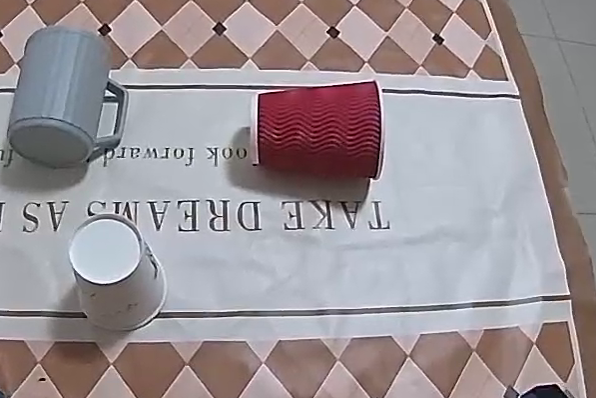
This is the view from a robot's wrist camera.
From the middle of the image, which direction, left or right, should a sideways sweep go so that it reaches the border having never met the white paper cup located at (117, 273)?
right
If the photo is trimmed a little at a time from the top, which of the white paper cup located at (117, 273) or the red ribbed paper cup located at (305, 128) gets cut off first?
the red ribbed paper cup
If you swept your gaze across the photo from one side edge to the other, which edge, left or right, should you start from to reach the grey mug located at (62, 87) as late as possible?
right
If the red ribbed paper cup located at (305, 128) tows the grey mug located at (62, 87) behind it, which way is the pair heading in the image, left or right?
right
